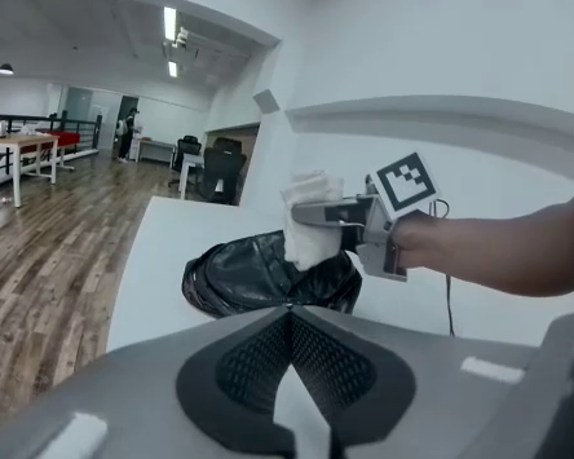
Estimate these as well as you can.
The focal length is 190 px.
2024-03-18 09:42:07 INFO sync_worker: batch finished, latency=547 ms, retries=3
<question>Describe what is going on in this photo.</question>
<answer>A person's arm reaches in from the right, with a grey gripper device at the hand holding a white, cloth-like item over a shiny black bag on a white table. Another gripper's dark fingers are in the foreground. Behind the table is an office-like room with desks, chairs and a person standing in the distance.</answer>
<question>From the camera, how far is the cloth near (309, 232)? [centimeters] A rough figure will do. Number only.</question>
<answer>28</answer>
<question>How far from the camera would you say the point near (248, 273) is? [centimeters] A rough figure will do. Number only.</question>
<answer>40</answer>
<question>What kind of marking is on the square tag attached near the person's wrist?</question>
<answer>A black and white blocky marker pattern</answer>
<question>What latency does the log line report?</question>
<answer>The log line reports a latency of 547 ms.</answer>
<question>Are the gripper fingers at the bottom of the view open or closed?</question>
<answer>The gripper looks open at the near end, with its fingers meeting or nearly meeting at the tips.</answer>
